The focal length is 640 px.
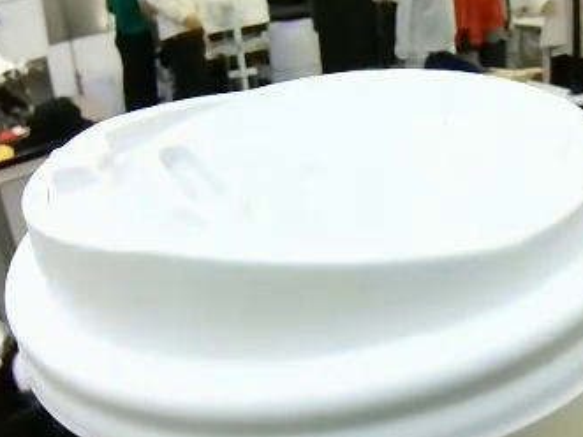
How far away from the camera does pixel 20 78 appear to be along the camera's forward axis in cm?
201.9

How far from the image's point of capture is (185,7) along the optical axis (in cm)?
402.0

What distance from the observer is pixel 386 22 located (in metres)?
6.494

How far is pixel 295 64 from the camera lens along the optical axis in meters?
4.352

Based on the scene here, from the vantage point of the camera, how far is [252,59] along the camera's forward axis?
5.344m

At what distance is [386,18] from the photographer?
6484 mm

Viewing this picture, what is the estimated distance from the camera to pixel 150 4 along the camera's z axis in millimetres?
3991

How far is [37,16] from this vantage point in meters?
5.709
